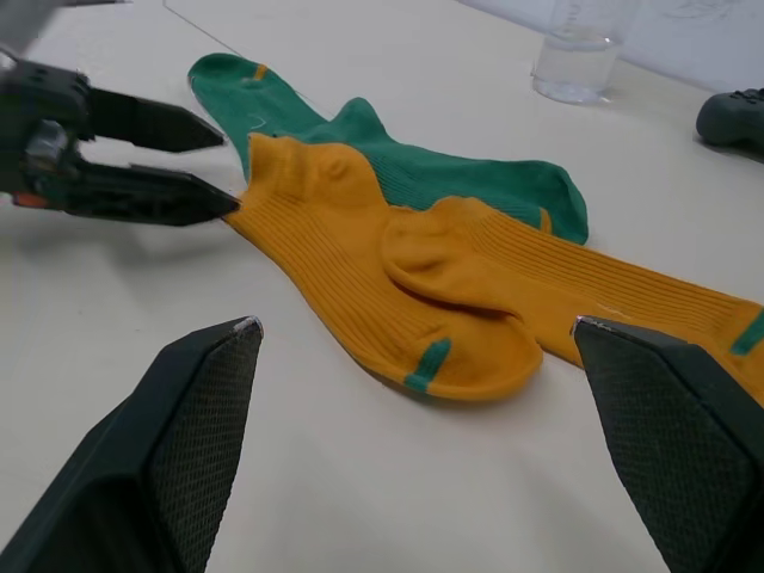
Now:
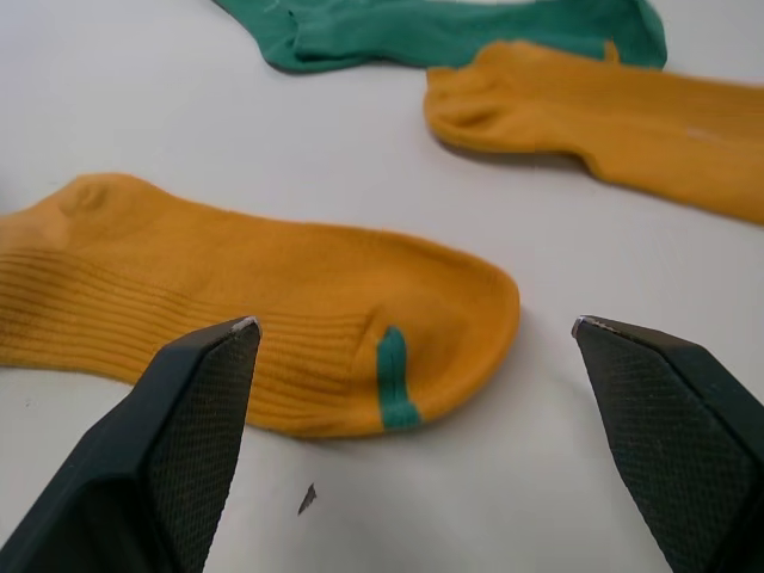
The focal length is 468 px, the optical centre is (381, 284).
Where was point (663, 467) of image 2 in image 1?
on the gripper
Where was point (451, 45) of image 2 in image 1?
[414, 190]
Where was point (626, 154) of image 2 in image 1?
[548, 318]
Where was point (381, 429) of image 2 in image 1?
moved
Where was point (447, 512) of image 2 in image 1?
out of view
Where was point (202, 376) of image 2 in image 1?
on the gripper
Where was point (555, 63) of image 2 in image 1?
[499, 227]
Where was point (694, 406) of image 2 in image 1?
on the gripper
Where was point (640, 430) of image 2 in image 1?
on the gripper
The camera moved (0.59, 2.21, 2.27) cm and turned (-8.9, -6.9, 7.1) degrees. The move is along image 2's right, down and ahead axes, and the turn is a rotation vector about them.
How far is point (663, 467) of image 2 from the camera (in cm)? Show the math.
Same point in image 1: it moves with the camera, so can't triangulate
Depth: about 7.2 cm
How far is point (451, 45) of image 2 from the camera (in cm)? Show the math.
Same point in image 1: (414, 190)
Lens distortion: small
Without the rotation = (414, 190) rotated by (8.9, 6.9, -7.1) degrees = (457, 102)
Parallax in y = 102 - 45 = 57 px
Pixels from centre = 102 - 284 = -182 px
Depth = (focal length * move down - pixels from centre * move ahead) / parallax = (468 * 2.21 - (-182) * 2.27) / 57 = (1034.28 - (-413.14)) / 57 = 1447.42 / 57 = 25.4 cm
